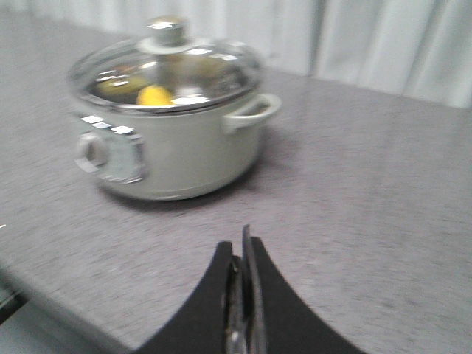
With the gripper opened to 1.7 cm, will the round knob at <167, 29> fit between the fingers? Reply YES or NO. NO
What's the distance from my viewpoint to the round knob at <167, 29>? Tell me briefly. 42.1 cm, roughly.
